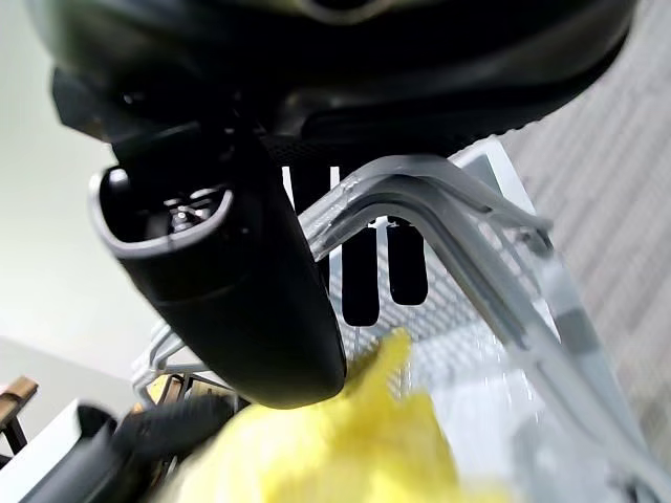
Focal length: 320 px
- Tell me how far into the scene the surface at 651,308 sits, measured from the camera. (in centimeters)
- 58.9 cm
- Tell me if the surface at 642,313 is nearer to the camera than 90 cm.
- yes
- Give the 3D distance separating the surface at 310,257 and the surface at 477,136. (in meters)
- 0.045 m
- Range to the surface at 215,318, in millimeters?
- 62 mm
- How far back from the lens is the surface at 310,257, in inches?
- 2.9 in
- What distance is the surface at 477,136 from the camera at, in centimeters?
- 6.8 cm
